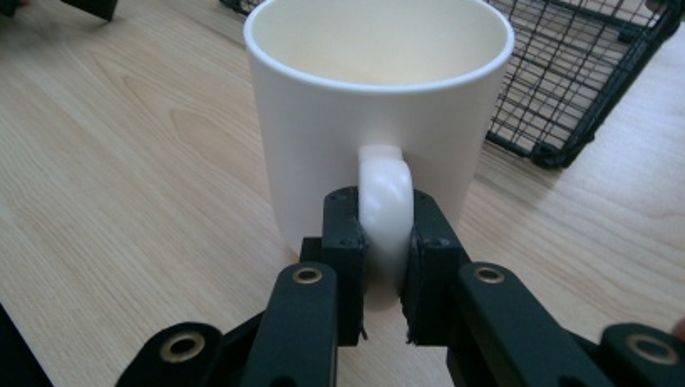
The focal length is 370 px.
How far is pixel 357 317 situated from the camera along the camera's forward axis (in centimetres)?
7.6

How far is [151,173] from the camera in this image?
21.2 cm

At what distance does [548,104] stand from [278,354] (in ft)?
0.852

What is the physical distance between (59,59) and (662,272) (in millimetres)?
417

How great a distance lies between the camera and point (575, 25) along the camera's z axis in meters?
0.314

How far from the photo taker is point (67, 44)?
11.72 inches

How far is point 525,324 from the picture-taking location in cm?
5.6

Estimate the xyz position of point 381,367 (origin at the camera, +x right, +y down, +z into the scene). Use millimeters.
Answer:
(16, 72, 148)

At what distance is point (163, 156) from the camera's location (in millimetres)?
220

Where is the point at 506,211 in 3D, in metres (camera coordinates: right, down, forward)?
(0.089, 0.010, 0.196)

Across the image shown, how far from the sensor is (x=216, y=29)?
311 mm

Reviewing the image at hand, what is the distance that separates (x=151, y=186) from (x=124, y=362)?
0.095 m

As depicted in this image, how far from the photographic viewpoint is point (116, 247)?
18.3cm

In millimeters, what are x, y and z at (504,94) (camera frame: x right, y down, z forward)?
(113, -69, 252)

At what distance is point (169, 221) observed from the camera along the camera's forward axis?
0.629 feet

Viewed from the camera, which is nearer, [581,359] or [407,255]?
[581,359]

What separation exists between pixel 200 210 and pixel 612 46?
0.337m

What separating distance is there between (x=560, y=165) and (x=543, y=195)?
0.025 m

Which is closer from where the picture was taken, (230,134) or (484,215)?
(484,215)

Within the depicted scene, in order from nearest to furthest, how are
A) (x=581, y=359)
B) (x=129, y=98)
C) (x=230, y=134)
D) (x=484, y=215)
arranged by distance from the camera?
(x=581, y=359), (x=484, y=215), (x=230, y=134), (x=129, y=98)

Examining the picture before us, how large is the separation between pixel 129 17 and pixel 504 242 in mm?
356

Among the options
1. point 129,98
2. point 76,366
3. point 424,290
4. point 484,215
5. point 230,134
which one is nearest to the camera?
point 424,290

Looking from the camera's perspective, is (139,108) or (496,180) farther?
(139,108)
